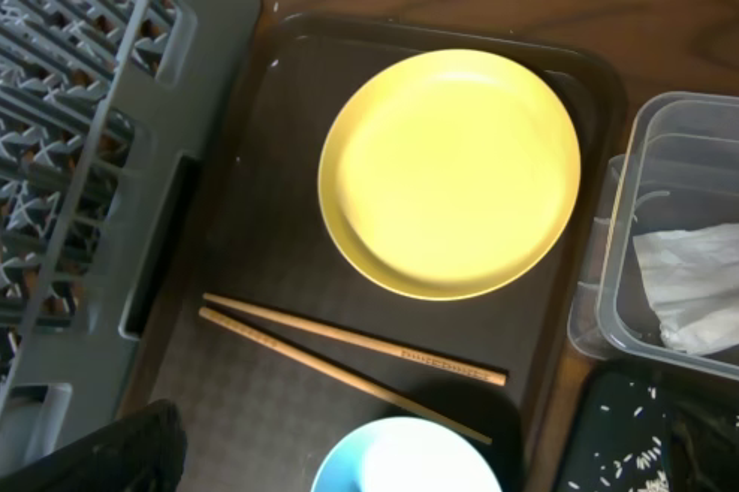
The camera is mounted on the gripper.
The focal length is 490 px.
Hey, how wide's the yellow plate at x=449, y=166? (in centimetres)

18.7

What distance separates the wooden chopstick at x=476, y=373 from the camera? (in centimetres)

33.1

Please determine how far apart the wooden chopstick at x=476, y=373 and the yellow plate at x=449, y=166 are. (in centimetres)

15.1

